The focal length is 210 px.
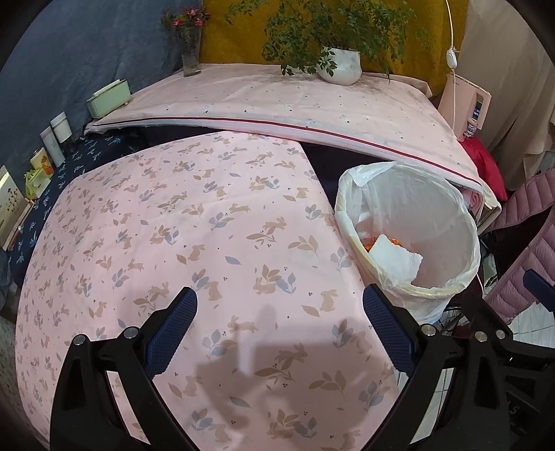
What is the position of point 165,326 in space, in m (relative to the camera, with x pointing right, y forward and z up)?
(-0.048, 0.075, -0.043)

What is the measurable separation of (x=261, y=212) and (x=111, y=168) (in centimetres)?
41.7

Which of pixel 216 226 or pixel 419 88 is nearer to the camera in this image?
pixel 216 226

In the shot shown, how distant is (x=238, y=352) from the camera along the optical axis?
176mm

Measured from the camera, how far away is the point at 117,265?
0.232 m

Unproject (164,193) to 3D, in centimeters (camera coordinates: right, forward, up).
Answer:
(-18.9, 31.7, 5.3)

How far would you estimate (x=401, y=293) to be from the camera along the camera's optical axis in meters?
0.191

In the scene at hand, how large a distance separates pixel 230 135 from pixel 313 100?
0.789ft

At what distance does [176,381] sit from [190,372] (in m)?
0.021

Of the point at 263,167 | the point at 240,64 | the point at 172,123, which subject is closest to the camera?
the point at 263,167

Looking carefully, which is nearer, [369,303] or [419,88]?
[369,303]

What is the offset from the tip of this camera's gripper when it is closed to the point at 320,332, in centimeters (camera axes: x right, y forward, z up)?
(4.1, 5.5, -7.0)

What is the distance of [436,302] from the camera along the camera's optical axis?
19.1 cm

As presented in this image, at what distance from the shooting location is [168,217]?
0.929 feet

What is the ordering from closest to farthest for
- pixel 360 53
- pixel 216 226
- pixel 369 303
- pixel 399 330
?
1. pixel 399 330
2. pixel 369 303
3. pixel 216 226
4. pixel 360 53

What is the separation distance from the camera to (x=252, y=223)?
27.2 cm

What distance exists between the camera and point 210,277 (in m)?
0.226

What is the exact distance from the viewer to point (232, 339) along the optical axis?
0.605 ft

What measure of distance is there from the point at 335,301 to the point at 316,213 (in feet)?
0.388

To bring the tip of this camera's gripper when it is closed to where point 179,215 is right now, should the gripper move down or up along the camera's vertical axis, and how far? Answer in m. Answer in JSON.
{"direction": "up", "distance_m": 0.048}

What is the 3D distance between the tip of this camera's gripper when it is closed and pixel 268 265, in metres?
0.105

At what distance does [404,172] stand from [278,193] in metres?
0.238

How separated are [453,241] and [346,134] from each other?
284 mm

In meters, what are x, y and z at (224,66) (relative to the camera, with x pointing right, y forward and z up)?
(-0.282, 0.878, 0.839)

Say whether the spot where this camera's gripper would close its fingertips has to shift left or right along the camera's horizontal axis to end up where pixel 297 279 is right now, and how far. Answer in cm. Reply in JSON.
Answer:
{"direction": "right", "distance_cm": 2.1}

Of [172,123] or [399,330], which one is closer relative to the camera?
[399,330]

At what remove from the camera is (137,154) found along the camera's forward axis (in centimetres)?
40.6
